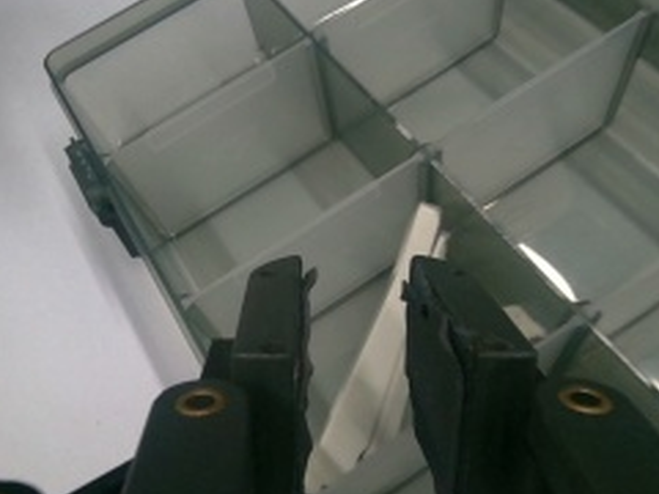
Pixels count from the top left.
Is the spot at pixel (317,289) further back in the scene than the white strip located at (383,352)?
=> Yes.
